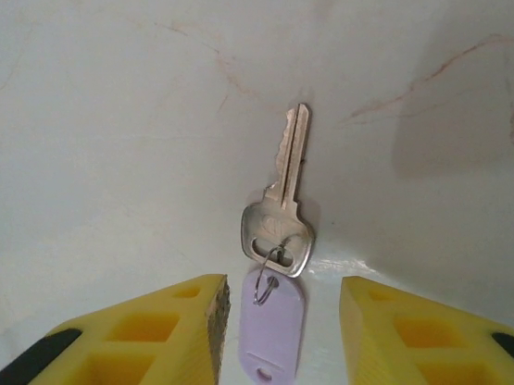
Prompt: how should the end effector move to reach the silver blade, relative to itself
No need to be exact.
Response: That's 0 cm to the right, 3 cm up and 3 cm forward.

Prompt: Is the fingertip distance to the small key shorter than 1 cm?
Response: no

